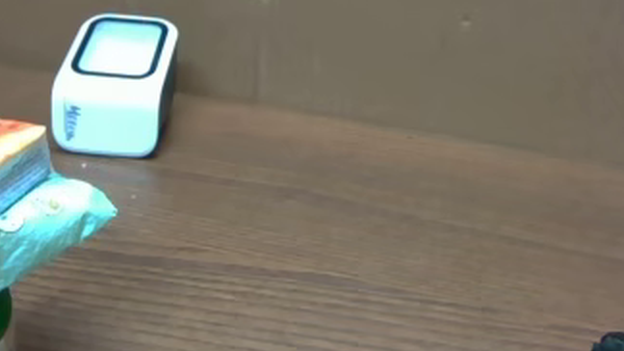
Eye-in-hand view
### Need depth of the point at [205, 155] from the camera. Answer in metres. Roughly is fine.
About 0.54 m.

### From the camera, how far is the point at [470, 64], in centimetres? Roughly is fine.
58 cm, roughly.

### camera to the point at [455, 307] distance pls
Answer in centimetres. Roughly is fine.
39 cm.

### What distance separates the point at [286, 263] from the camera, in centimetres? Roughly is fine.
Depth: 42 cm.

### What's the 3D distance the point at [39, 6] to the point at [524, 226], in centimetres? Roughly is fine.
About 53 cm apart.

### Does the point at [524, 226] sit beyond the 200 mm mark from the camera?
yes

